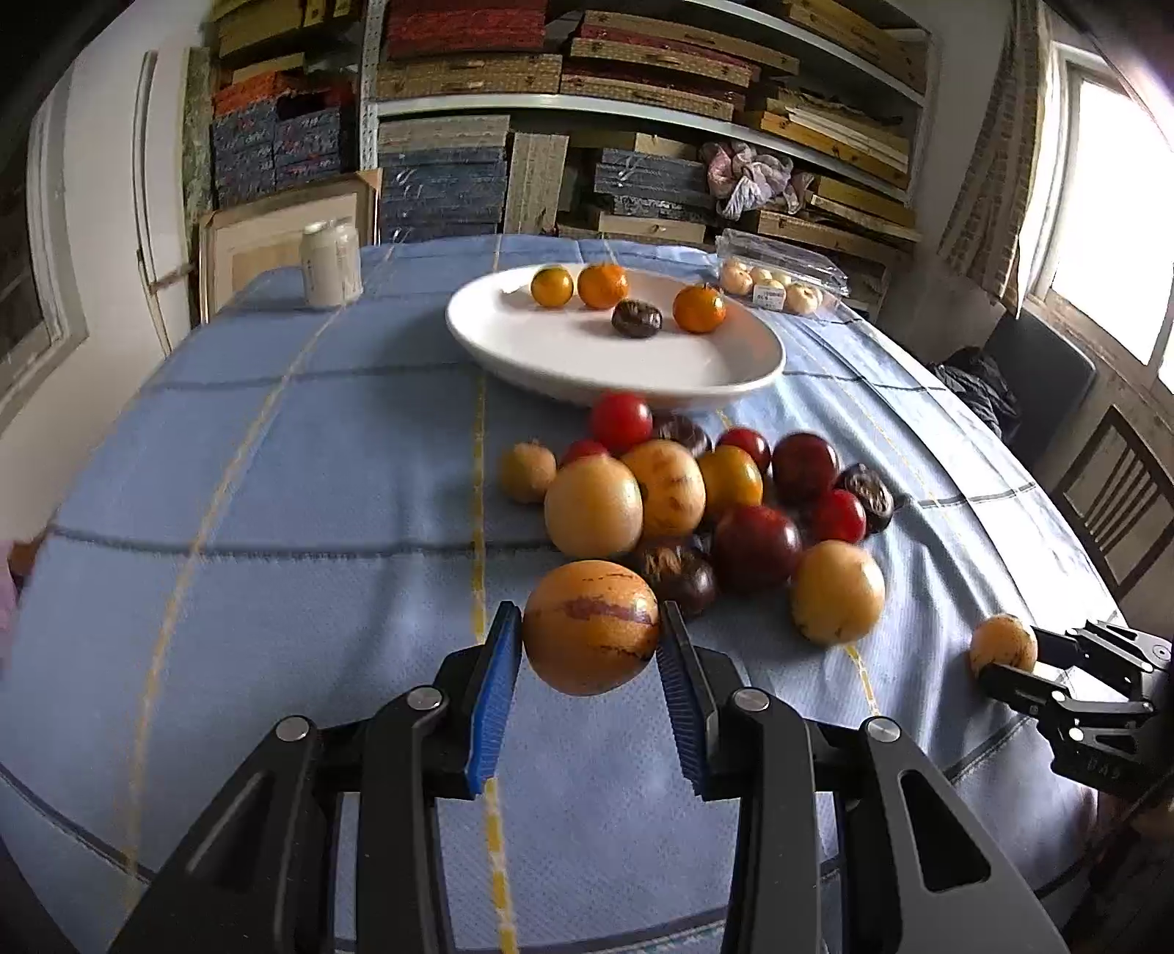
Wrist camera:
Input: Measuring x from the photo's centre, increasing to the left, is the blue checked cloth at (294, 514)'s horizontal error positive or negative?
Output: positive
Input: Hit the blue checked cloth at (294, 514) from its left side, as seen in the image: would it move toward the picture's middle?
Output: yes
